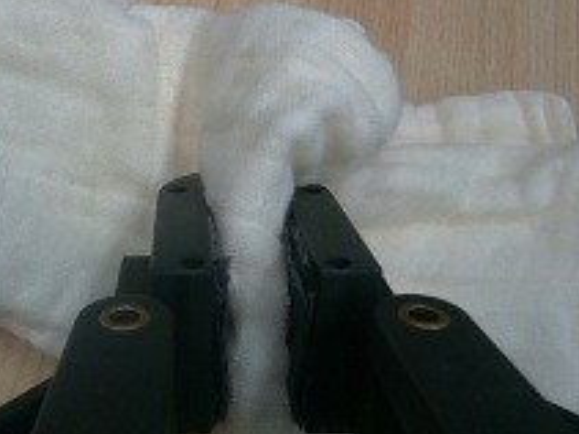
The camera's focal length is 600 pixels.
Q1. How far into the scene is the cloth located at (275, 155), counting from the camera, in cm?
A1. 10 centimeters

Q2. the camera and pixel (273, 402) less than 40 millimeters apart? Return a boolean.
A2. False

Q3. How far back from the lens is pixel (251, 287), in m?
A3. 0.09 meters

